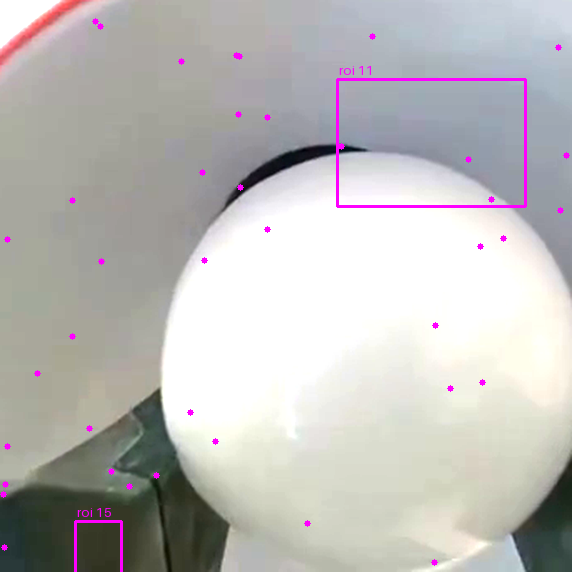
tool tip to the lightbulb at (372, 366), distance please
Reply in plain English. Something like 0.050 metres.
